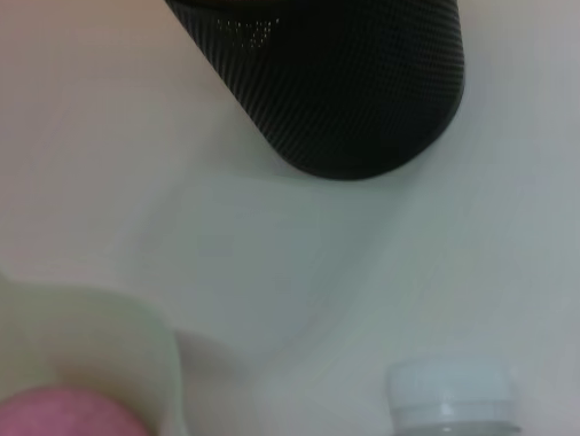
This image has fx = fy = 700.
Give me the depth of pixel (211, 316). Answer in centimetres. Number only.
24.9

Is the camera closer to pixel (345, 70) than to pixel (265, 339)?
Yes

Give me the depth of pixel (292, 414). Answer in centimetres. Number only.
22.7

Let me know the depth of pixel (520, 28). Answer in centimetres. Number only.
25.1

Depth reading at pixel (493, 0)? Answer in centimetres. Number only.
25.8

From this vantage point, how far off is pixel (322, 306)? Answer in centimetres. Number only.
23.7

